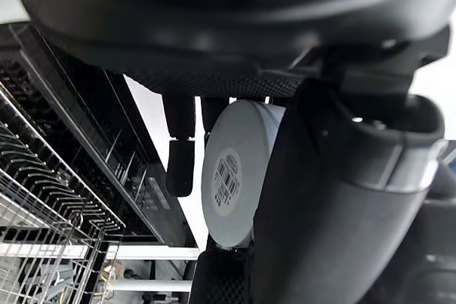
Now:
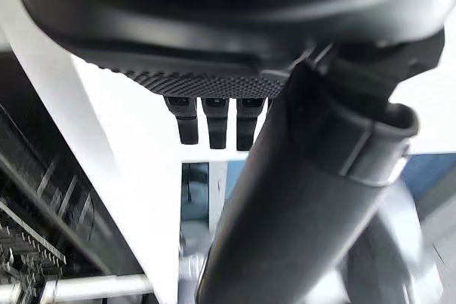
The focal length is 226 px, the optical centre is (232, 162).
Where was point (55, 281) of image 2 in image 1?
[117, 246]
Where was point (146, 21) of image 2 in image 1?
moved
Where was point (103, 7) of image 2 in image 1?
on the gripper
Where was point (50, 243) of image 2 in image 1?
[114, 210]
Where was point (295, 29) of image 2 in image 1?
on the gripper
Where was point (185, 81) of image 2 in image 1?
on the gripper
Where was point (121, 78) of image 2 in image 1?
hidden
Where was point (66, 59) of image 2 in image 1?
hidden
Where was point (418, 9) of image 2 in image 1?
on the gripper
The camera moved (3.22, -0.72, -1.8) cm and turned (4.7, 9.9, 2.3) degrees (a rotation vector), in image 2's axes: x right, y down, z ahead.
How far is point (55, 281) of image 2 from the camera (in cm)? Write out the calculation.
Same point in image 1: (117, 246)
Lens distortion: small
Without the rotation = (117, 246) rotated by (-4.7, -9.9, -2.3) degrees = (61, 285)
Disparity in x = 61 - 55 = 6 px, too small to triangulate
Depth by eye ≈ 59.0 cm
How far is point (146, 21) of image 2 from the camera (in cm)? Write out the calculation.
Same point in image 1: it moved, so can't triangulate
Depth by eye ≈ 4.2 cm
